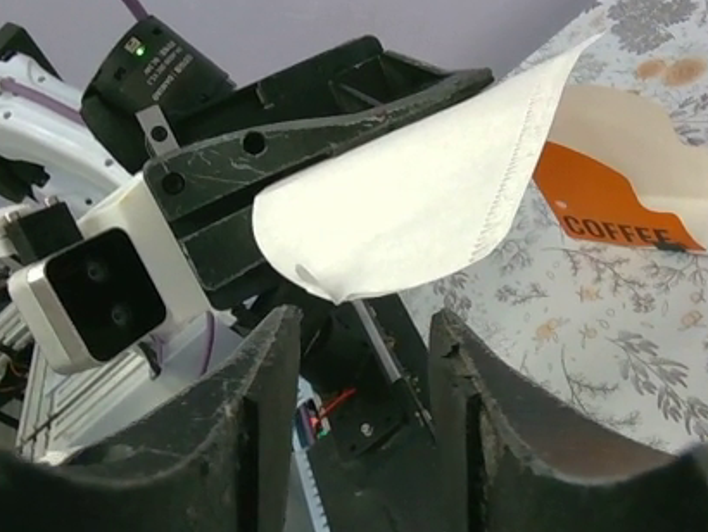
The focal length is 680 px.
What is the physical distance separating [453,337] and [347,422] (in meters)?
0.516

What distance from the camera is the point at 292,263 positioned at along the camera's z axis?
0.564 feet

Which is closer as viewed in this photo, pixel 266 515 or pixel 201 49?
pixel 266 515

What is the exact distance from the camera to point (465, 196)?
13.6 cm

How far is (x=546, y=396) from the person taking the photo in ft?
0.311

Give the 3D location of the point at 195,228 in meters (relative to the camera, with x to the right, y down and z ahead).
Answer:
(-0.055, -0.013, 0.239)

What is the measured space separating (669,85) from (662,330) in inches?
11.00

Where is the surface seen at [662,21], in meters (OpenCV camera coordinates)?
(0.331, -0.262, 0.704)

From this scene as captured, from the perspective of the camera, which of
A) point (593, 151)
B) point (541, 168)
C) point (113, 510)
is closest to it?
point (113, 510)

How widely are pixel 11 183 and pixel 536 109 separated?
0.490 m

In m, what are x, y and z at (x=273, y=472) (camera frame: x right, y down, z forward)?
(-0.011, 0.028, 0.095)

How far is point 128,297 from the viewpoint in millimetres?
253

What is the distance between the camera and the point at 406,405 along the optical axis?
0.597m

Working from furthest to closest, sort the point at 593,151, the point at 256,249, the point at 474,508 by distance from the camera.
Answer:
the point at 593,151
the point at 256,249
the point at 474,508

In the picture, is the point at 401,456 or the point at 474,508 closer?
the point at 474,508

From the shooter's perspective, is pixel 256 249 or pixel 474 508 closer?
pixel 474 508

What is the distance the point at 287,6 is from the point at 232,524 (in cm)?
78.7

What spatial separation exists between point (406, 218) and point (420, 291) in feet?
1.789

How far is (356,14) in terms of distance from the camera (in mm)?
808

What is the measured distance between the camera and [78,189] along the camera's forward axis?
0.528 metres

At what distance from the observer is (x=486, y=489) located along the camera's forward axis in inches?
2.69

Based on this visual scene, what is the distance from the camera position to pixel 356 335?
669 millimetres
